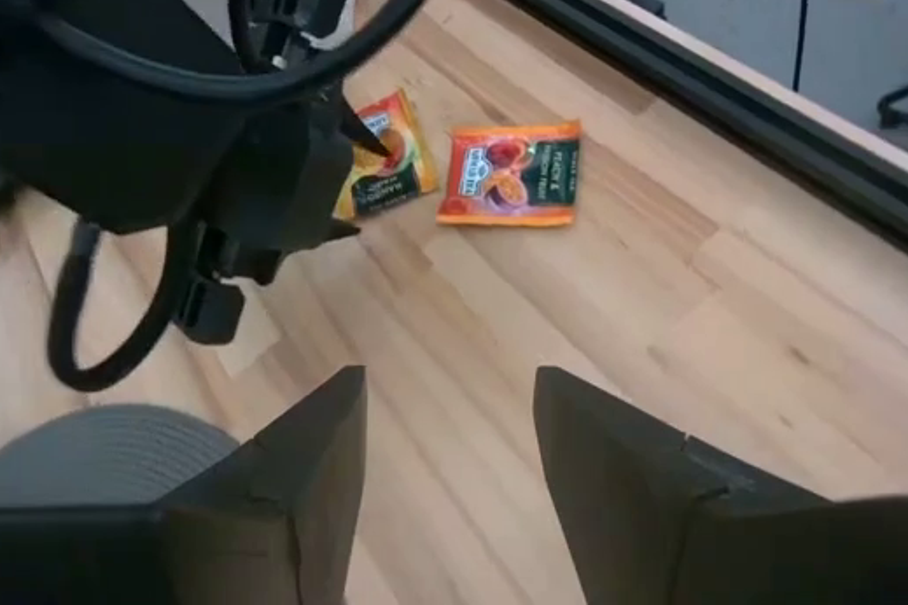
sideways alignment to the orange-yellow tea sachet at [515, 161]: 2 inches right
gripper advance needed to reach the orange-yellow tea sachet at [515, 161]: 9 inches
Vertical fingertip aim correction toward the orange-yellow tea sachet at [515, 161] (wrist cam): up
